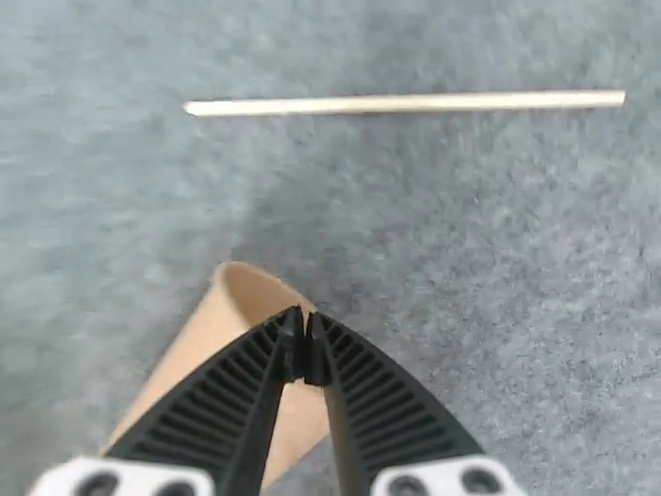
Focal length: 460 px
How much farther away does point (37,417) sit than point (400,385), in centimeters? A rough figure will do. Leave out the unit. 11
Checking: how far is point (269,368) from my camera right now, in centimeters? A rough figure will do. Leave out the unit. 11
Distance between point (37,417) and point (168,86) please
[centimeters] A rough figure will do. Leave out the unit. 16
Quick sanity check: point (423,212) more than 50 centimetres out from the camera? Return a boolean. False
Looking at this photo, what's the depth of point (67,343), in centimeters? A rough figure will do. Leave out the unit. 21
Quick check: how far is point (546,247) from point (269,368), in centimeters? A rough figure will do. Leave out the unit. 15
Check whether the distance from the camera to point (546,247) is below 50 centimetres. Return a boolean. True
